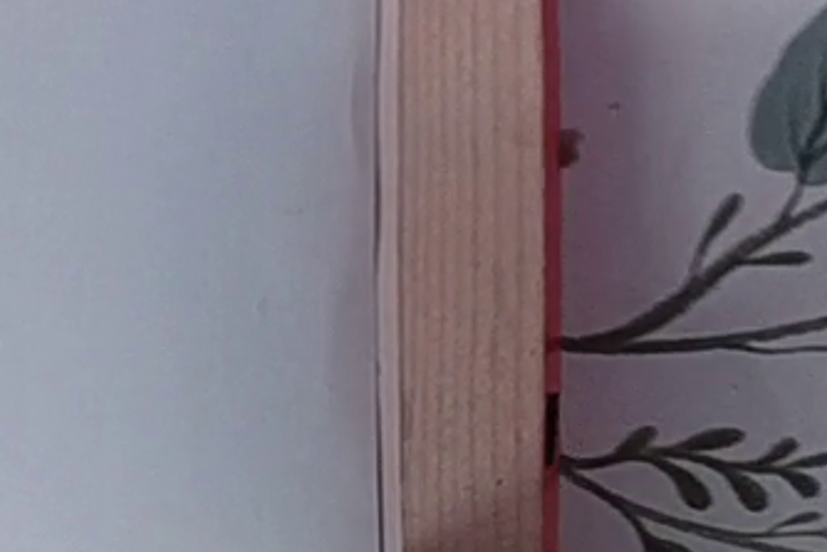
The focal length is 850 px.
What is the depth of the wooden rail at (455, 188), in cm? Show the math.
True size ≈ 1.5 cm
Endpoints: (399, 188), (543, 188)
Size in pixels = 543 - 399 = 144 px
Distance from the camera = focal length · true size / size in pixels = 850 · 1.5 / 144 = 8.9 cm
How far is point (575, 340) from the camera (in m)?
0.105
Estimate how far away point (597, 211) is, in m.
0.106
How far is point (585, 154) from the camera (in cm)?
10.6
